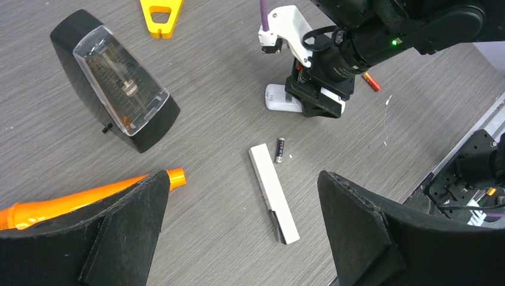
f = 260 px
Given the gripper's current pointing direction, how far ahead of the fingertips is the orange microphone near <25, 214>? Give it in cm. ~5.1 centimetres
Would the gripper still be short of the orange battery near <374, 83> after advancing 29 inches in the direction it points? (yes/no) no
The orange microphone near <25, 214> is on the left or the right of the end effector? left
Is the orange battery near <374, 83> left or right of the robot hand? right
